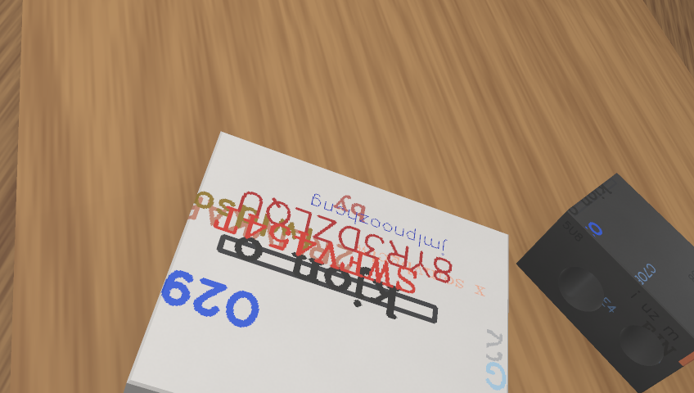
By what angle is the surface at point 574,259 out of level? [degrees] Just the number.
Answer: 90
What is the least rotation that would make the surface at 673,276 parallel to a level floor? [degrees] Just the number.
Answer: 0
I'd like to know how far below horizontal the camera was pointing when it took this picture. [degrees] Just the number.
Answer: 47
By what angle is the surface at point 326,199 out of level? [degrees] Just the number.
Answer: 0
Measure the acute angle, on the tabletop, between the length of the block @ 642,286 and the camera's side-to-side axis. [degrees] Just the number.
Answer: 47
